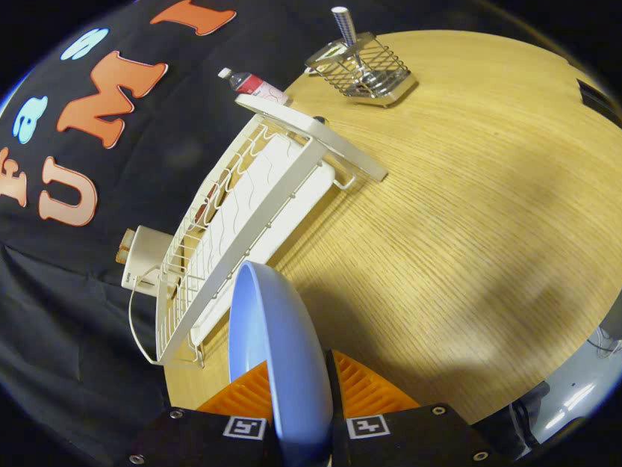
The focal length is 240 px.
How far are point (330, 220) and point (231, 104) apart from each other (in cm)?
64.1

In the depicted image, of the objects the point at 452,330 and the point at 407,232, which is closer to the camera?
the point at 452,330

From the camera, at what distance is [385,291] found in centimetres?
17.0

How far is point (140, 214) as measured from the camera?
738 mm

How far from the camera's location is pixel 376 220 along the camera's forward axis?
0.206 m

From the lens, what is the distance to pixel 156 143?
2.004 ft

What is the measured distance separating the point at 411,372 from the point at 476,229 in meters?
0.118

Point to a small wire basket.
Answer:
[362,72]

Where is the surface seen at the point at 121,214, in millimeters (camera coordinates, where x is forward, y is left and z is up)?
(700, 694, 103)

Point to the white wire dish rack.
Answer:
(246, 215)

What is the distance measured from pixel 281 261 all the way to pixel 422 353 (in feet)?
0.630

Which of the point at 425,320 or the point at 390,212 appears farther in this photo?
the point at 390,212

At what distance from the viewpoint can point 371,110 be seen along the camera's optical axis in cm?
28.5

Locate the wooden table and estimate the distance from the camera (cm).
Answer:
[478, 223], 14.0 cm

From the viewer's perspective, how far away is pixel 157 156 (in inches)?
25.23

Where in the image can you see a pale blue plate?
[277,350]

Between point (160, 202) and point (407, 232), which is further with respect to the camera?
point (160, 202)

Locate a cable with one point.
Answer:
(130,317)

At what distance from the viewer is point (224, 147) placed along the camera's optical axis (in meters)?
0.715

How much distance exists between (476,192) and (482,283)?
7.7 centimetres

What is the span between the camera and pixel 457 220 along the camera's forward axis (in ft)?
0.503

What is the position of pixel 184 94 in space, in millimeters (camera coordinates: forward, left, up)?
(545, 372, 494)
